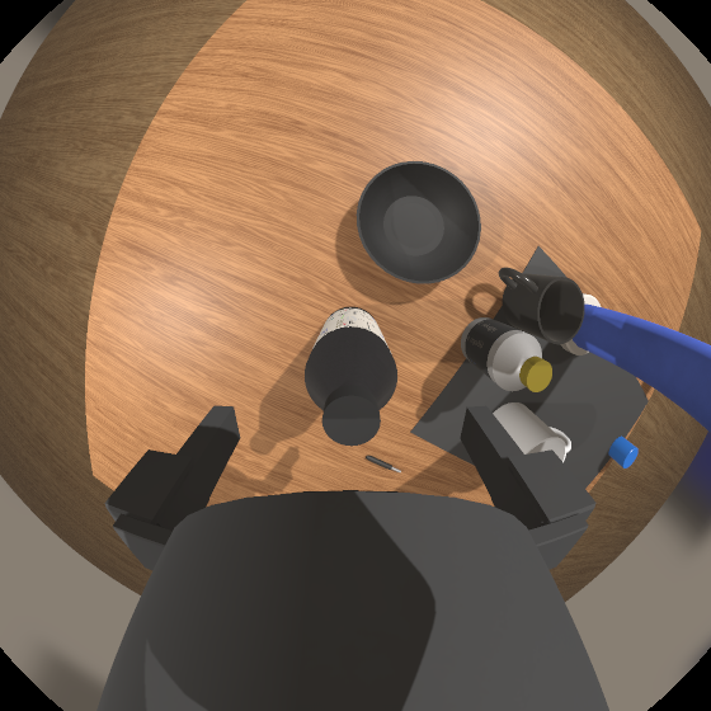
Guess how far the plug at (381, 464) is from the lens. Give it in meters.
Answer:
~0.382 m
farther from camera: the cylinder at (624, 452) than the bowl at (418, 222)? True or false?
Answer:
true
Can you tell how far the spot at (570, 268) is from the camera, in meters?
Answer:
~0.311 m
Taking depth into account, what's the distance between the bottle at (353, 367) and the bowl at (418, 222), in meters?
Answer:
~0.214 m
What's the z-distance of the mug at (554, 309) from the camera, in meters?
Answer:
~0.304 m
